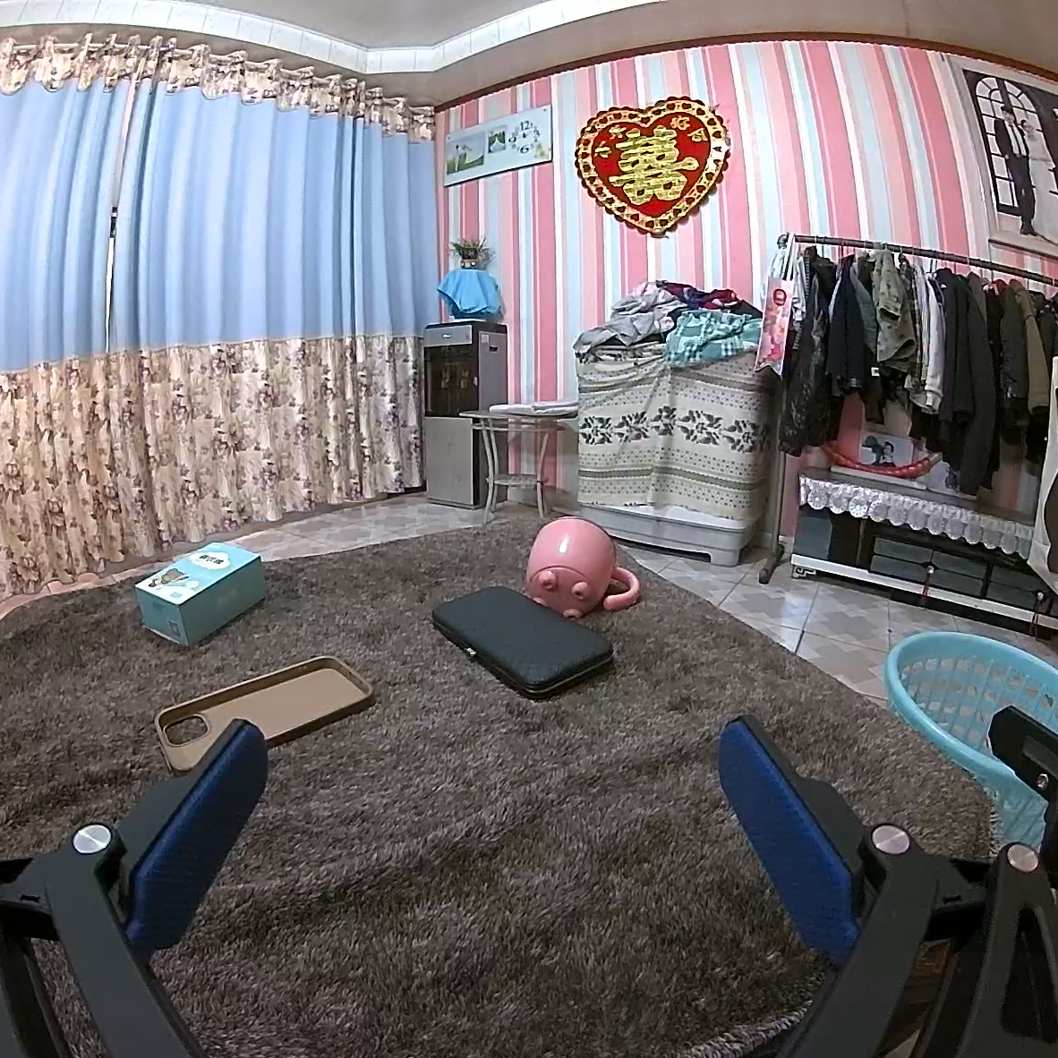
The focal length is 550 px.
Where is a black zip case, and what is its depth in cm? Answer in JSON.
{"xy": [522, 641], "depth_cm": 41.6}
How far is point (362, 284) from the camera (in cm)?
267.4
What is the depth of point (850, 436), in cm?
195.7
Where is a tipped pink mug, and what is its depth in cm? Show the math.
Position in the image: (571, 569)
Opposite edges: (531, 546), (639, 600)
Apparent span = sqrt((639 - 531)^2 + (600 - 546)^2) = 121 px
Actual span: about 10.9 cm
Distance from the camera = focal length * actual span / apparent span = 550 * 10.9 / 121 = 49.5 cm
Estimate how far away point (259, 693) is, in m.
0.371
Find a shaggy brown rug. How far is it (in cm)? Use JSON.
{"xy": [446, 851], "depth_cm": 23.2}
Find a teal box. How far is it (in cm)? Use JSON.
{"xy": [201, 592], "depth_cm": 43.2}
